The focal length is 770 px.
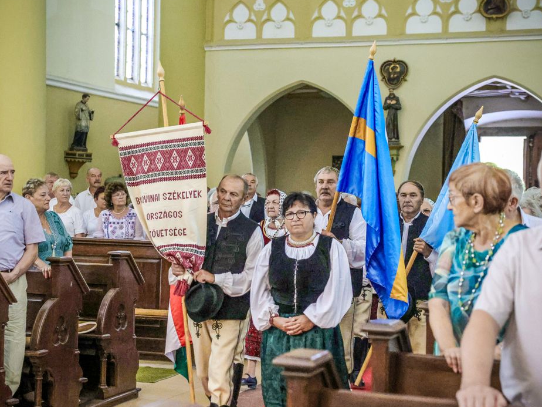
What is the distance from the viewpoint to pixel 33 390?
5444 millimetres

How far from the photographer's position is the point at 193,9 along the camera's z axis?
36.8 feet

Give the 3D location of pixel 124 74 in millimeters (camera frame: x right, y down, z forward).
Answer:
(-2712, -2380, 14235)

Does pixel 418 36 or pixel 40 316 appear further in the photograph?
pixel 418 36

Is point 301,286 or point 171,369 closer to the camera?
point 301,286

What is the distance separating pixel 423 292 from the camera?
555 centimetres

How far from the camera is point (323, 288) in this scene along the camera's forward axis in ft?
12.8

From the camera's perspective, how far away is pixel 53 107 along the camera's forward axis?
38.8ft

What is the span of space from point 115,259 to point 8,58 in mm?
4689

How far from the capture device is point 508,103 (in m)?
14.7

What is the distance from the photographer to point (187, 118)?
36.2 feet

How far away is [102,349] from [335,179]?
2090 millimetres

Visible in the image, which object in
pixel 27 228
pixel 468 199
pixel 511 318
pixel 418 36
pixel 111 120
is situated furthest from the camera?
pixel 111 120

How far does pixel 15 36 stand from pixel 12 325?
560 centimetres

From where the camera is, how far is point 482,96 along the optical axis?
48.0 feet

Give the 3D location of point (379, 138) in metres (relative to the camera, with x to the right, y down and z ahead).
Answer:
(0.68, -0.41, 4.87)

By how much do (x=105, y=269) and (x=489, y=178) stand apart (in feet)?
12.7

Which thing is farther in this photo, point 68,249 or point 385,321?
point 68,249

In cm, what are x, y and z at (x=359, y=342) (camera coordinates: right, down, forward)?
(73, 113, 631)

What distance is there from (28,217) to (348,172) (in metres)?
2.05

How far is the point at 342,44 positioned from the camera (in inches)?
435

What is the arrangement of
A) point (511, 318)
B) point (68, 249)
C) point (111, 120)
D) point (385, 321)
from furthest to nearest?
point (111, 120)
point (68, 249)
point (385, 321)
point (511, 318)

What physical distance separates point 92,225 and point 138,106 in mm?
6756
